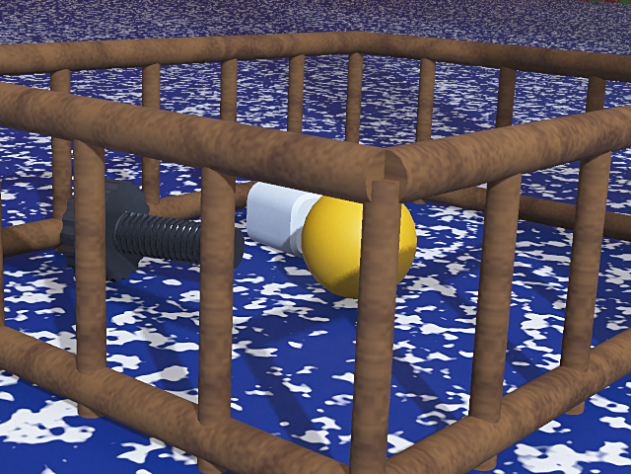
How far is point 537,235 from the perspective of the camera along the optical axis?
50.9 cm

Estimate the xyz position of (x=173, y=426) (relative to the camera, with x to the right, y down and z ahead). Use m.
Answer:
(-0.035, 0.046, 0.264)

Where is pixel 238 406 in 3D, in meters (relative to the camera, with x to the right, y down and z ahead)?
(-0.022, 0.047, 0.302)

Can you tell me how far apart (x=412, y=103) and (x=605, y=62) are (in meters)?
0.490

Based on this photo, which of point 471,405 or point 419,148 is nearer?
point 419,148

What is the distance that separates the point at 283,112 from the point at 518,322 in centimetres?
52.4

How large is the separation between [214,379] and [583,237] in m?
0.109

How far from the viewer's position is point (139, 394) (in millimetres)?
275

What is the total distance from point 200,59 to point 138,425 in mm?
248

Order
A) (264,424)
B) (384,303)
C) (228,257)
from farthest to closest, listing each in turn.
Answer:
(264,424) → (228,257) → (384,303)

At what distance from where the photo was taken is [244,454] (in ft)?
0.819

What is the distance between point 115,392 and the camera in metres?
0.279

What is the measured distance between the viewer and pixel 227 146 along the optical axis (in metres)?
0.236

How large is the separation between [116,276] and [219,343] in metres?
0.163

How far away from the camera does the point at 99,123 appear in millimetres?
263

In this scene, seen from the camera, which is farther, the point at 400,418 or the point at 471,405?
the point at 400,418

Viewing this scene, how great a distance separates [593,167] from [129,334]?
15.9 cm

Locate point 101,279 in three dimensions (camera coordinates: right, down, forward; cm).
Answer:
(-5.6, 1.1, 28.2)

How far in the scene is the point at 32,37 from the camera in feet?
4.973

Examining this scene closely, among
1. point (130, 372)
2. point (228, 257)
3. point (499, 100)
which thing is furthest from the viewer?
point (499, 100)

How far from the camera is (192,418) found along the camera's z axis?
262 mm

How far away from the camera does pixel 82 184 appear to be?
0.901 ft

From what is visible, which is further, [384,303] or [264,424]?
[264,424]
